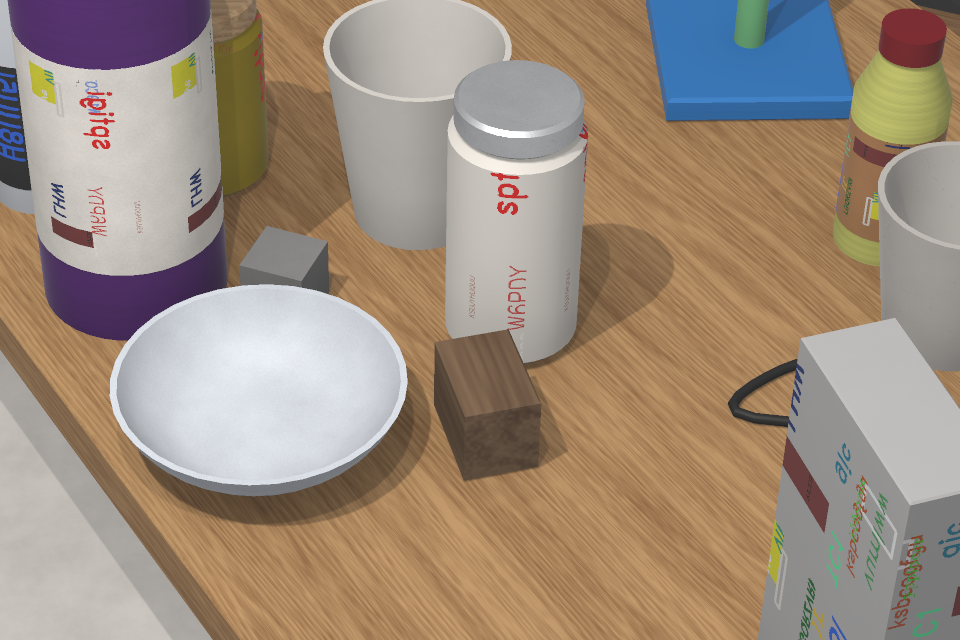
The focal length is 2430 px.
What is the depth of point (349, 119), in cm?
115.0
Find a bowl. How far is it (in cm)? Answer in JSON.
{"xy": [258, 388], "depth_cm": 111.3}
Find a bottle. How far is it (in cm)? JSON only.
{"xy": [890, 121], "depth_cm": 113.8}
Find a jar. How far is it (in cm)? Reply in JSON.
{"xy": [515, 205], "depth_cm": 106.5}
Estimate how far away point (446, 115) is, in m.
1.131
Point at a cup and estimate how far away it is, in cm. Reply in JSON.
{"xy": [402, 129], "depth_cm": 113.5}
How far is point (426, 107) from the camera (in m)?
1.124
